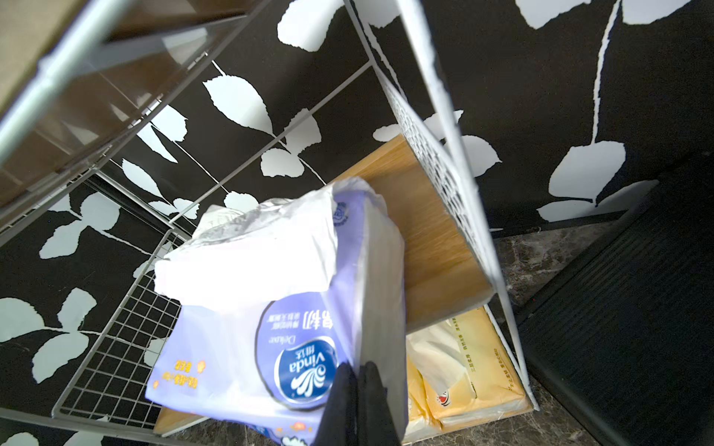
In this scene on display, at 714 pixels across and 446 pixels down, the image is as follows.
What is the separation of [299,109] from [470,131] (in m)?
0.236

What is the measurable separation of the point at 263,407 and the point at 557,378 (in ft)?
0.891

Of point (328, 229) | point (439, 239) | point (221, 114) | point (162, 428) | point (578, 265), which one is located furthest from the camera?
point (221, 114)

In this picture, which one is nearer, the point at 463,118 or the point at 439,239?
the point at 439,239

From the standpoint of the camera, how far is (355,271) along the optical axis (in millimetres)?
110

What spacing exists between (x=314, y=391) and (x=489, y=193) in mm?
387

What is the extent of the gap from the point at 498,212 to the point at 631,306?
0.204 m

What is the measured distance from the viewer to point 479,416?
26.8 cm

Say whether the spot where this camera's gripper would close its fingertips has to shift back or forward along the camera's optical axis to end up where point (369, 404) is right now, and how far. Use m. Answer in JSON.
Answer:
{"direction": "back", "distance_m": 0.026}

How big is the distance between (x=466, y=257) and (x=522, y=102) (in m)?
0.244

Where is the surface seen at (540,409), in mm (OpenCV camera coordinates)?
(206, 184, 274)

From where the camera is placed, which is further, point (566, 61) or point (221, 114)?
point (221, 114)

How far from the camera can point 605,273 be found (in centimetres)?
25.9

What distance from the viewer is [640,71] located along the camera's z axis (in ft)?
0.796

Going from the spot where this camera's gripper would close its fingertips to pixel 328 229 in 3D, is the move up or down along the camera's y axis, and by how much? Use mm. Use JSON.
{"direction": "up", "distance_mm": 50}

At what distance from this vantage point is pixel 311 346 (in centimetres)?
10.4

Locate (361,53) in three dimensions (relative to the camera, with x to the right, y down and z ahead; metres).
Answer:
(0.009, -0.189, 0.287)

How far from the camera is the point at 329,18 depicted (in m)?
0.268

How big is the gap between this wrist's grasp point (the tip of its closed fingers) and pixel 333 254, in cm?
4.5

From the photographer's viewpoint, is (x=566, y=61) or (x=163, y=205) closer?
(x=566, y=61)

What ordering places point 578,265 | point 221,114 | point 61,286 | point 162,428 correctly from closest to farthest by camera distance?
point 162,428 → point 578,265 → point 221,114 → point 61,286

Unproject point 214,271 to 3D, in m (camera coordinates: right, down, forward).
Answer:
(-0.074, 0.021, 0.133)

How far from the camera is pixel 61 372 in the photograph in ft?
1.709

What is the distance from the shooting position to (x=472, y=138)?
13.02 inches

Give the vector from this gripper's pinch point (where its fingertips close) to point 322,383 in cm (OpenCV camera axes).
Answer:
(-1.3, 0.6, 0.3)

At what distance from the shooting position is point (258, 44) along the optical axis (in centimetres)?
30.4

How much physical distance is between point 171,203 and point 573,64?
2.565 feet
